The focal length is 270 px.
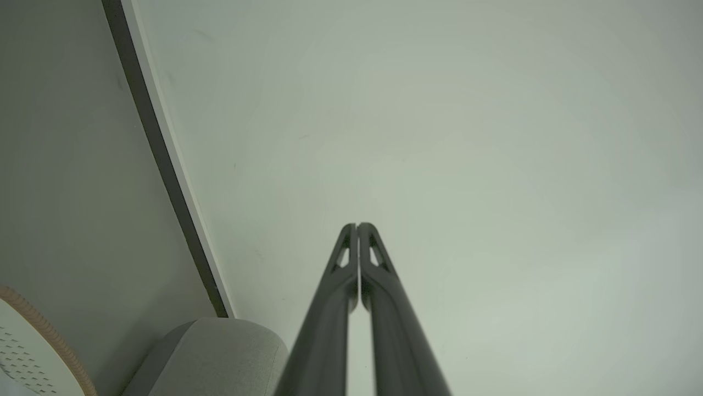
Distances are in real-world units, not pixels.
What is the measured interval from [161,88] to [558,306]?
1273 millimetres

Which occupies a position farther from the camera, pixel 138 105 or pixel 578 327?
pixel 578 327

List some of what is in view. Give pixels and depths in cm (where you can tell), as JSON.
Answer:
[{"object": "basket", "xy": [33, 341]}, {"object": "seat", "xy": [219, 351], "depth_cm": 58.9}]

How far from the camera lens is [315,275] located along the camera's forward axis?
0.824 metres

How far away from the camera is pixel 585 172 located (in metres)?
0.622

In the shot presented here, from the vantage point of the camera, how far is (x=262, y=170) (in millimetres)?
658

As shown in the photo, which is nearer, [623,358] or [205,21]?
[205,21]

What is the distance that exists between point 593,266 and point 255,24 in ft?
3.523

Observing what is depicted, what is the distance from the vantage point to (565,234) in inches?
28.14

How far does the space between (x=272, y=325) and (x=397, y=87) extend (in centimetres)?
86.6

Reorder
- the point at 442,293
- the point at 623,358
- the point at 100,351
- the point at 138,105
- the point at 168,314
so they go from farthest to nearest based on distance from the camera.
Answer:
the point at 623,358, the point at 442,293, the point at 168,314, the point at 138,105, the point at 100,351

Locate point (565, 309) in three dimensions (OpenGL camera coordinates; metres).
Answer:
(0.711, -0.329, -0.866)

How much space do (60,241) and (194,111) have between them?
348mm

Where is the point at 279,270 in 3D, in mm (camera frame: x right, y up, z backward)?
(-220, -186, -824)

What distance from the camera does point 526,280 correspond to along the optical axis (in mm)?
807

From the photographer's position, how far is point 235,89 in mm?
564

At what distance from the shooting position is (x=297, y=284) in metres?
0.850

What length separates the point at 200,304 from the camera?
843mm
